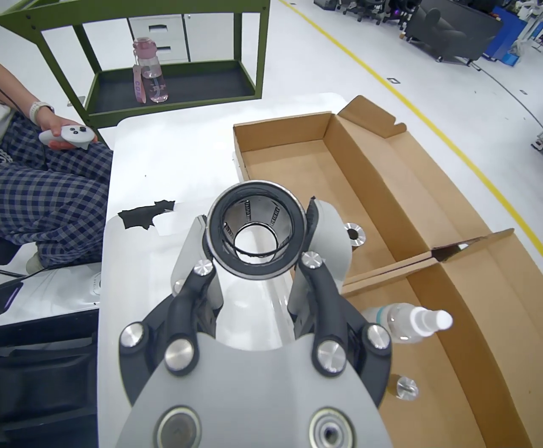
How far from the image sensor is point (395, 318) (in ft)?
0.635

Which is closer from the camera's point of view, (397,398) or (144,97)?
(397,398)

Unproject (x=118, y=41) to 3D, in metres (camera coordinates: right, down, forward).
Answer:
(-1.530, -1.860, 2.016)

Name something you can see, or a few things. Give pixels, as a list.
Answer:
- metal sleeve (263, 207)

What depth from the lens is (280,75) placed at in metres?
1.842

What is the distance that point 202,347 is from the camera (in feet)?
0.198

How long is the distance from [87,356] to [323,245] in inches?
28.46

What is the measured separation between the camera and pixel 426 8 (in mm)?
2378

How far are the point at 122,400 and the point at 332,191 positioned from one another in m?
0.440

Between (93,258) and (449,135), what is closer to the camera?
(93,258)

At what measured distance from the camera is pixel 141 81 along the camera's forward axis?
0.771 m

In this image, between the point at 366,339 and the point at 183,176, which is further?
the point at 183,176

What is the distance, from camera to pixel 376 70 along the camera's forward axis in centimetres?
211.8

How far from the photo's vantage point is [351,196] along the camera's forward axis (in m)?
0.387

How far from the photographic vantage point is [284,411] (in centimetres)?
4.7

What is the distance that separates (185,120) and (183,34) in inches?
61.88

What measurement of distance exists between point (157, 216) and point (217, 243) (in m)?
0.188

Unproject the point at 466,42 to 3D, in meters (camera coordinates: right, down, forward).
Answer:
(2.762, -2.324, 2.320)
